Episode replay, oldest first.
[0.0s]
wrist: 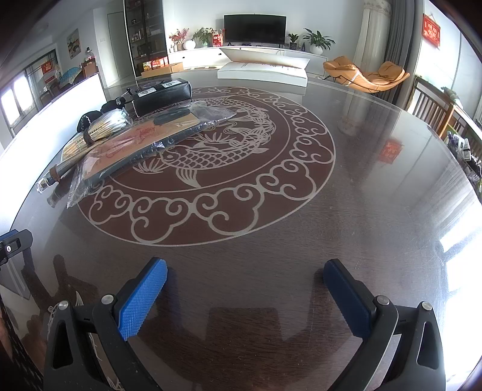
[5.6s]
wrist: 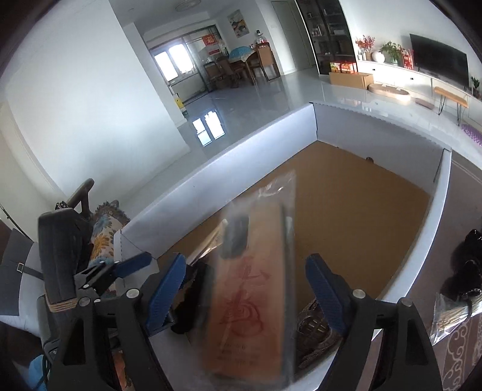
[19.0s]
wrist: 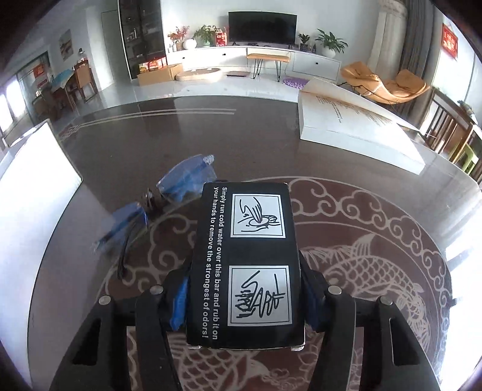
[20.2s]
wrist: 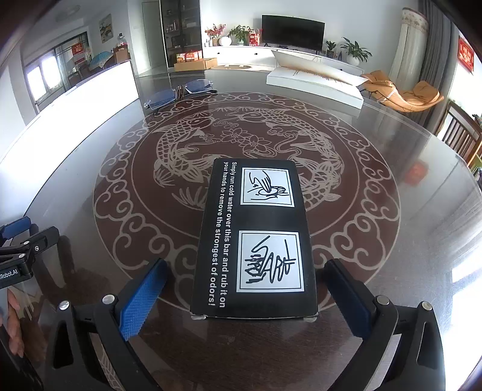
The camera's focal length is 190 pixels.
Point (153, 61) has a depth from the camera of 281.8 cm.
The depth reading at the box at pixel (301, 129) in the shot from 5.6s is 34.6 cm.
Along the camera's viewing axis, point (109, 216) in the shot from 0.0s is 13.9 cm out.
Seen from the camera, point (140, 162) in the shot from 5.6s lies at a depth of 163.7 cm.
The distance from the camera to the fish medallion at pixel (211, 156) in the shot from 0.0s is 18.2 cm.
